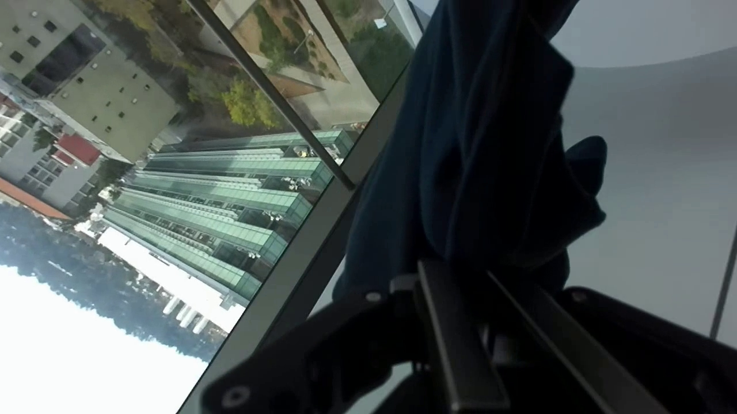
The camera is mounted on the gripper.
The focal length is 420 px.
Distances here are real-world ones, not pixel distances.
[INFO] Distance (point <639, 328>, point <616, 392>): 4 centimetres
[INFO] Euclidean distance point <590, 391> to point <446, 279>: 6 centimetres
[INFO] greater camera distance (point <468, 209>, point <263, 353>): point <468, 209>
